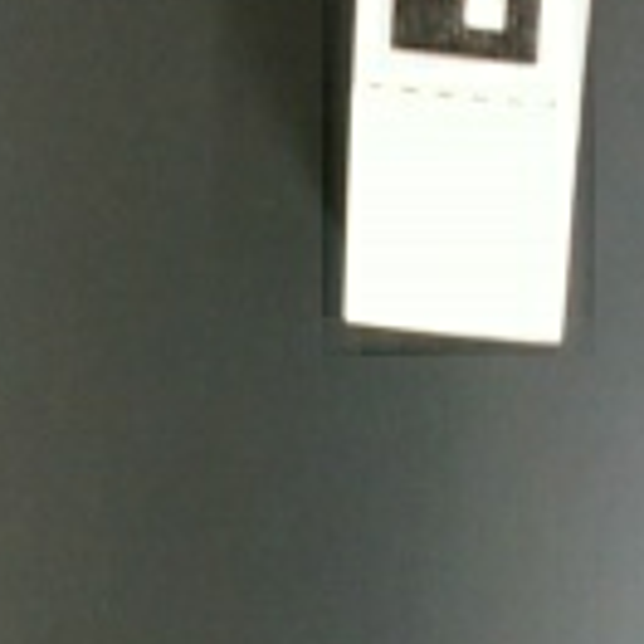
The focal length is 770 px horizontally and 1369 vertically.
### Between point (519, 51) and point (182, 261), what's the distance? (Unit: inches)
I get 2.5 in.

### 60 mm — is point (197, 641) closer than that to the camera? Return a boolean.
false

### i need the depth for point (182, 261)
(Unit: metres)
Maybe 0.139 m.

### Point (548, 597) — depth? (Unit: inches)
Roughly 5.6 in from the viewpoint.

